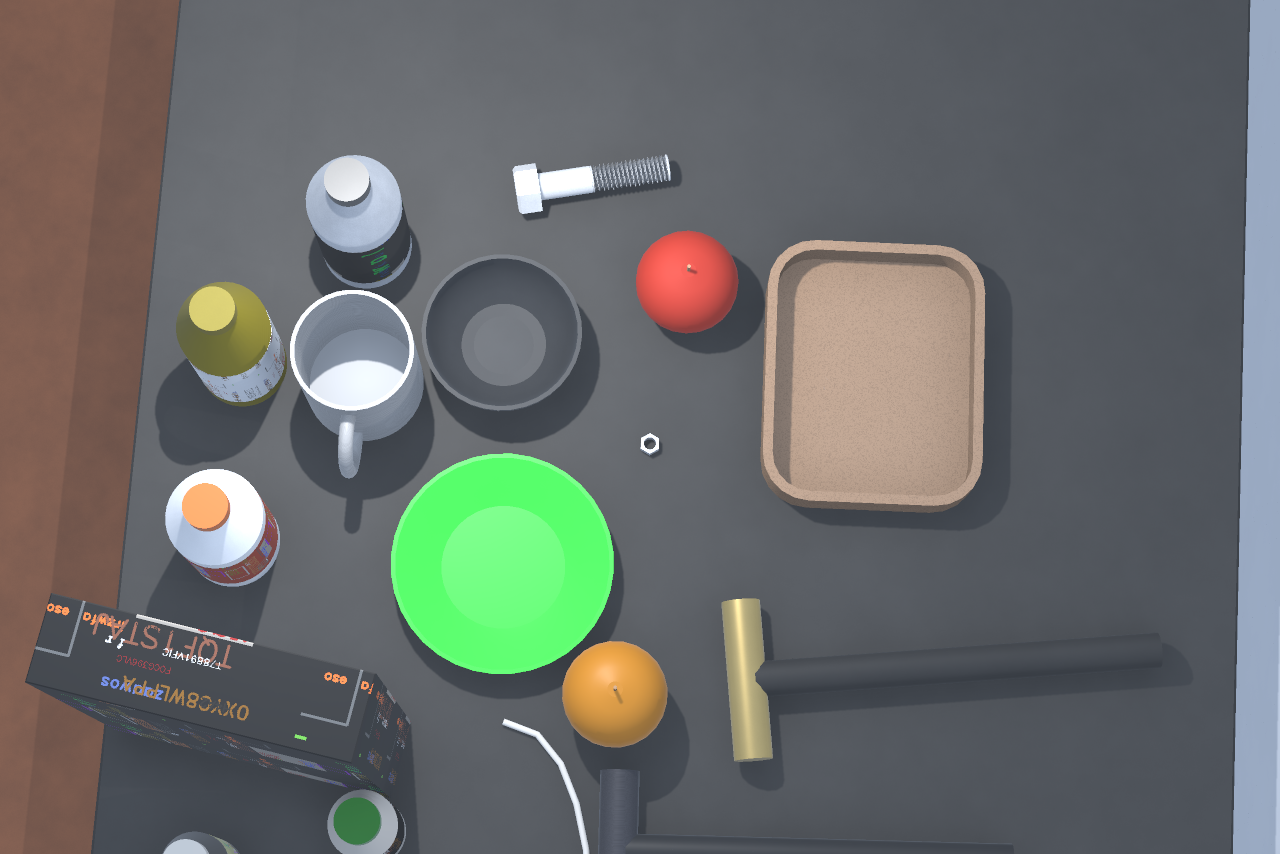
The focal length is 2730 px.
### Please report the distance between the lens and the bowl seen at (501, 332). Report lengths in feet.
Around 6.4 ft.

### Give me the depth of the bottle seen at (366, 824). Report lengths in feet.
Around 5.7 ft.

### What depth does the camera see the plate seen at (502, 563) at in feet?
Around 6.3 ft.

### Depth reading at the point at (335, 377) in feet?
Around 6.3 ft.

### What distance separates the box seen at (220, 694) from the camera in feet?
Around 5.2 ft.

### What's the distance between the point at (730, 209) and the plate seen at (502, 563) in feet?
Around 1.0 ft.

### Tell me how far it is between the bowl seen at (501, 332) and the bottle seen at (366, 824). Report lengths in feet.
Around 1.3 ft.

